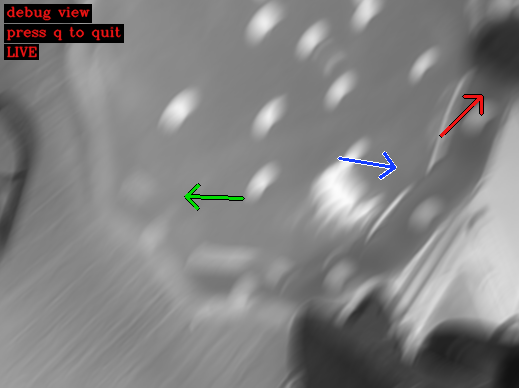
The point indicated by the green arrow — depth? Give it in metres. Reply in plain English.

About 0.260 m from the camera.

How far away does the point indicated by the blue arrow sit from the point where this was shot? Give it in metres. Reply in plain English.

About 0.320 m.

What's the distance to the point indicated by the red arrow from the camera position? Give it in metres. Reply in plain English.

Around 0.330 m.

